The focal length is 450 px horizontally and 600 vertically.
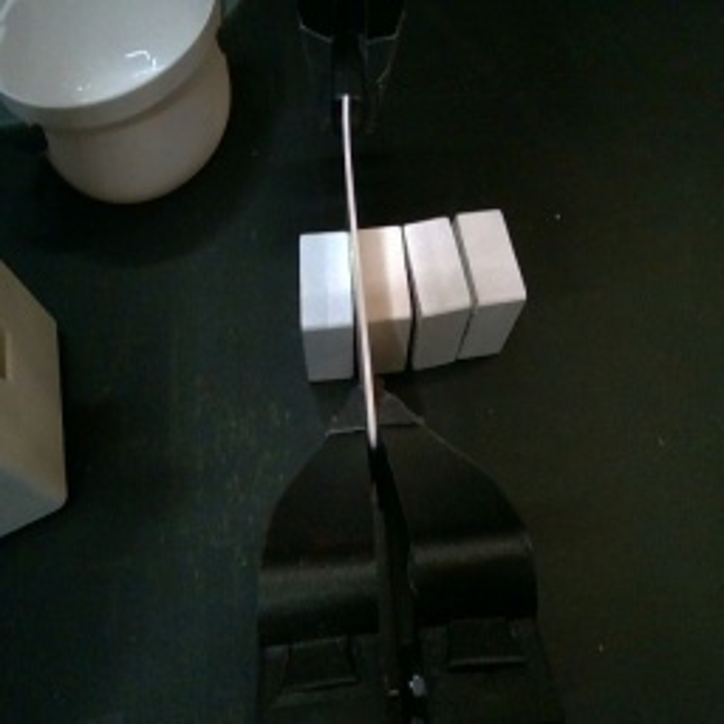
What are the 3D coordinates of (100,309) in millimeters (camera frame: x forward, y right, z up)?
(194, -116, 18)

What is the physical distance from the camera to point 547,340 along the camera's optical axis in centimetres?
19.4

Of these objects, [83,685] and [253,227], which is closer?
[83,685]

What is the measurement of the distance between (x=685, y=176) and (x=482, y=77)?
0.113 meters

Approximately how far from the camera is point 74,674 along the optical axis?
0.150 m

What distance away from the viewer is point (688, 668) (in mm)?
154

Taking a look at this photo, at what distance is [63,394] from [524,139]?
0.779ft

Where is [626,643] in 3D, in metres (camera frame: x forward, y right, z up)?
(0.157, 0.094, -0.075)

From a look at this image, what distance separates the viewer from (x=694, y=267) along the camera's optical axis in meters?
0.209

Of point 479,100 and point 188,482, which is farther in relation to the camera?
point 479,100

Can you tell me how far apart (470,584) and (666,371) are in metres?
0.166

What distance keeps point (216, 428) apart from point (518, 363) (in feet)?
0.419

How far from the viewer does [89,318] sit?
192mm

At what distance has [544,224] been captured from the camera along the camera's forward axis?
215 millimetres

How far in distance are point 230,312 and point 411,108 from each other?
0.130 meters

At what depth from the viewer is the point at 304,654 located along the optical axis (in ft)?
0.245

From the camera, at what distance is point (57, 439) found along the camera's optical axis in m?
0.166

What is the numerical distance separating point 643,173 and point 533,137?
5.8 cm

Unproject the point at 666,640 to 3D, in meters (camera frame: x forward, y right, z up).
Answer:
(0.157, 0.108, -0.074)

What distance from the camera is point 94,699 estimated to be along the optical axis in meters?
0.147
